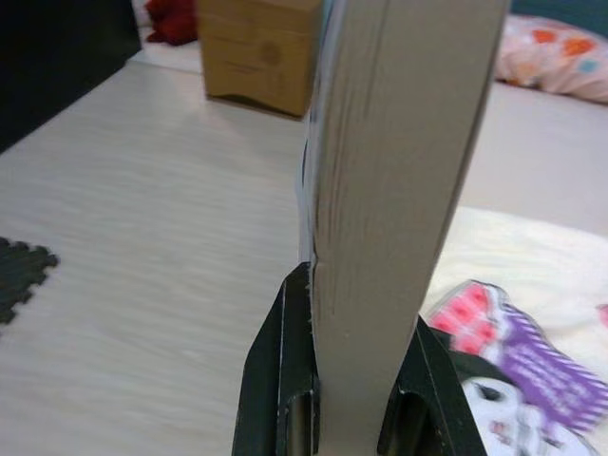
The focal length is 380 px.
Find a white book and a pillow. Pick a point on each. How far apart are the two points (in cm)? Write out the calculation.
White book: pixel (404, 73), depth ≈ 5.1 cm
Pillow: pixel (545, 54), depth ≈ 93.9 cm
Difference in the image plane ≈ 68.9 cm
Depth difference = 93.9 − 5.1 = 88.8 cm
Distance = √(difference in the image plane² + depth difference²) = √(68.9² + 88.8²) = 112.4 cm
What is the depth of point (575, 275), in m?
0.43
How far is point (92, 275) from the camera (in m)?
0.94
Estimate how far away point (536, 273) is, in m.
0.43
